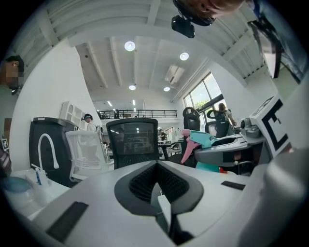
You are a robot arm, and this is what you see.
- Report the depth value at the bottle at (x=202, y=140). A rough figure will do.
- 14 cm, roughly.
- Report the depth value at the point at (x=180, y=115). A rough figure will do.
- 570 cm, roughly.
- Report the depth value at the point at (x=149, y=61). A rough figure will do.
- 367 cm, roughly.
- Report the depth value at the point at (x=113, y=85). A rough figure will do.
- 516 cm, roughly.
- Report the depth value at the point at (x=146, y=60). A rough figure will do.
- 363 cm, roughly.
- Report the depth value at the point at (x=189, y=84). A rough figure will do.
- 430 cm, roughly.
